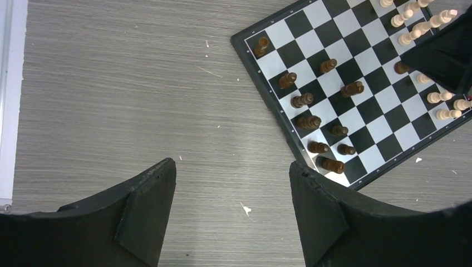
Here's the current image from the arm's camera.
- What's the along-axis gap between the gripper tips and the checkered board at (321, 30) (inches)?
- 9.8 in.
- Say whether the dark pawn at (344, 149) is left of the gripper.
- Nope.
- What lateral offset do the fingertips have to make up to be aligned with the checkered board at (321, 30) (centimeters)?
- 12.5 cm right.
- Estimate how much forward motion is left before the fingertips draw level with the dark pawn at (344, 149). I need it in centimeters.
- 11.5 cm.
